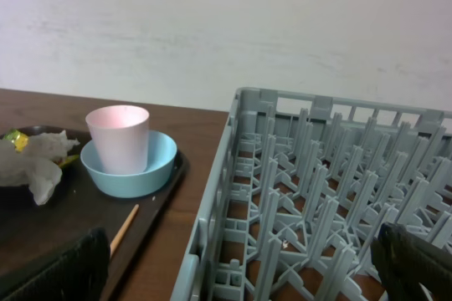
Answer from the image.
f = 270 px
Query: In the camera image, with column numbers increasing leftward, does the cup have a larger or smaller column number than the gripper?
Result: larger
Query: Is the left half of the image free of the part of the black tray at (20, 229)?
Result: no
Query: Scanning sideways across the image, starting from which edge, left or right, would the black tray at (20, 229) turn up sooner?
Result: left
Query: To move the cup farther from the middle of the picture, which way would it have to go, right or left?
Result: left
